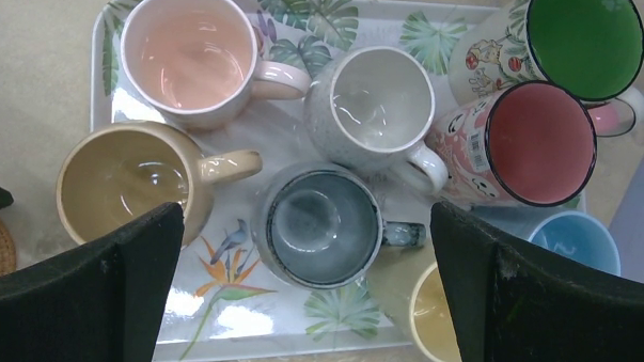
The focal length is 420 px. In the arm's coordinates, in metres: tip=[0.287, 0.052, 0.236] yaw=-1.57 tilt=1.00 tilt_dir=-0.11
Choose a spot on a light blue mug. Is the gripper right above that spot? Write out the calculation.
Light blue mug: pixel (319, 229)
Going straight down, the gripper lands at: (275, 206)
Offset right in the image ~ 0.045 m
Offset up in the image ~ -0.020 m
Image right, in the arm's axes = (cos(yaw), sin(yaw)) = (cos(-1.57), sin(-1.57)) = (0.001, -1.000)
Image up, in the arm's axes = (-sin(yaw), cos(yaw)) = (1.000, 0.001)
Move = offset right * image right + offset up * image up = 0.045 * (0.001, -1.000) + (-0.020) * (1.000, 0.001) = (-0.020, -0.045) m
New position = tip + move = (0.287, 0.052) + (-0.020, -0.045) = (0.267, 0.007) m
Length of the move = sqrt((-0.020)**2 + (-0.045)**2) = 0.049 m
Lined up (within 0.02 m)? 0.049 >= 0.02, so no
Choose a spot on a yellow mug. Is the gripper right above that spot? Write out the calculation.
Yellow mug: pixel (132, 167)
Going straight down, the gripper lands at: (275, 206)
Offset right in the image ~ -0.106 m
Offset up in the image ~ 0.030 m
Image right, in the arm's axes = (cos(yaw), sin(yaw)) = (cos(-1.57), sin(-1.57)) = (0.001, -1.000)
Image up, in the arm's axes = (-sin(yaw), cos(yaw)) = (1.000, 0.001)
Move = offset right * image right + offset up * image up = -0.106 * (0.001, -1.000) + 0.030 * (1.000, 0.001) = (0.030, 0.106) m
New position = tip + move = (0.287, 0.052) + (0.030, 0.106) = (0.317, 0.158) m
Length of the move = sqrt(0.030**2 + 0.106**2) = 0.110 m
Lined up (within 0.02 m)? 0.110 >= 0.02, so no
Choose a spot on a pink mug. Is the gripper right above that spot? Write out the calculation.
Pink mug: pixel (517, 147)
Going straight down, the gripper lands at: (275, 206)
Offset right in the image ~ 0.209 m
Offset up in the image ~ 0.049 m
Image right, in the arm's axes = (cos(yaw), sin(yaw)) = (cos(-1.57), sin(-1.57)) = (0.001, -1.000)
Image up, in the arm's axes = (-sin(yaw), cos(yaw)) = (1.000, 0.001)
Move = offset right * image right + offset up * image up = 0.209 * (0.001, -1.000) + 0.049 * (1.000, 0.001) = (0.049, -0.209) m
New position = tip + move = (0.287, 0.052) + (0.049, -0.209) = (0.336, -0.157) m
Length of the move = sqrt(0.049**2 + (-0.209)**2) = 0.215 m
Lined up (within 0.02 m)? 0.215 >= 0.02, so no
